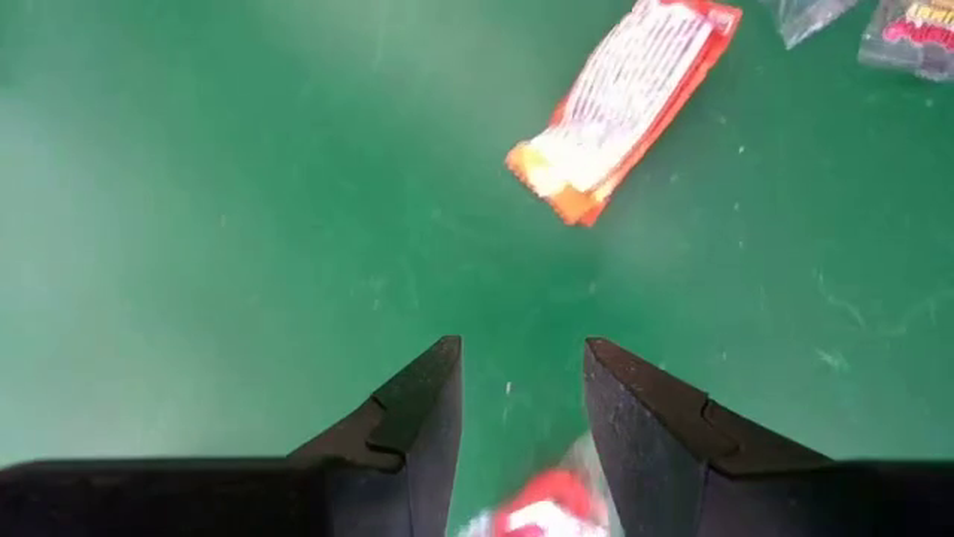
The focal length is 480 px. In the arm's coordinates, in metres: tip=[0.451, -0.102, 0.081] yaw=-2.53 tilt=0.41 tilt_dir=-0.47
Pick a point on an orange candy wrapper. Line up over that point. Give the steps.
Orange candy wrapper: pixel (650, 61)
Spot straight below the gripper: (549, 323)
Offset right in the image ~ 0.036 m
Offset up in the image ~ 0.087 m
Image right, in the arm's axes = (cos(yaw), sin(yaw)) = (cos(-2.53), sin(-2.53)) = (-0.819, -0.574)
Image up, in the arm's axes = (-sin(yaw), cos(yaw)) = (0.574, -0.819)
Move = offset right * image right + offset up * image up = 0.036 * (-0.819, -0.574) + 0.087 * (0.574, -0.819) = (0.020, -0.092) m
Goal = tip + move = (0.451, -0.102) + (0.020, -0.092) = (0.471, -0.194) m
Length of the move = sqrt(0.020**2 + (-0.092)**2) = 0.094 m
Lined up before the move (within 0.02 m)? 0.094 >= 0.02, so no
